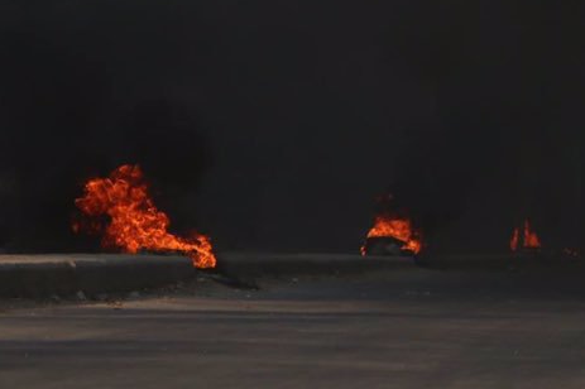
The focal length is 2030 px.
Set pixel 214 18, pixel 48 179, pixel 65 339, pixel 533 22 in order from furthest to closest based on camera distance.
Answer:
pixel 533 22 > pixel 214 18 > pixel 48 179 > pixel 65 339

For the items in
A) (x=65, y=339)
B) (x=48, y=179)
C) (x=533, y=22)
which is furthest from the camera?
(x=533, y=22)

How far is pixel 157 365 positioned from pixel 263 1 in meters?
41.5

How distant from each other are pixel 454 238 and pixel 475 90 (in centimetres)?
432

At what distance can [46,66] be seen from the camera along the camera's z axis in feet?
147

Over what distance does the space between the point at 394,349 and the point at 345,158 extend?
138ft

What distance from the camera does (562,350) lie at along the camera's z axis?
13666 millimetres

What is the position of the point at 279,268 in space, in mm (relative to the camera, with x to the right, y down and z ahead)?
(-178, 1042, 28742)

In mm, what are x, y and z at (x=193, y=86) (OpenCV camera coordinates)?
(-2336, -2561, 48242)

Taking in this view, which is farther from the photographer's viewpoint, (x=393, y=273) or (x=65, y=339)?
(x=393, y=273)

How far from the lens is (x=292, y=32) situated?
53.0 m

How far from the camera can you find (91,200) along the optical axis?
26401 mm

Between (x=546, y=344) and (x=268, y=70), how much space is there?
38.1 m

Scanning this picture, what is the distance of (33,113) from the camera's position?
43.3 meters

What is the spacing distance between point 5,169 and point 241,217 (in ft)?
32.0

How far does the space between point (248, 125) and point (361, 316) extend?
1361 inches

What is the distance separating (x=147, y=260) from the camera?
72.7ft

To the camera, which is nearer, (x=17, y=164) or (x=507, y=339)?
(x=507, y=339)

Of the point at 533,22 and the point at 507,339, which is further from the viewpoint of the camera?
the point at 533,22

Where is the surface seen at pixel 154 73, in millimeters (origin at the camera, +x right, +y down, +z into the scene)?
(-3021, -2648, 44660)

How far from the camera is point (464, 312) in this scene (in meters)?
19.5

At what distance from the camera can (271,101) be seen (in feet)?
173

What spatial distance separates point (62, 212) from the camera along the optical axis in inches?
1597
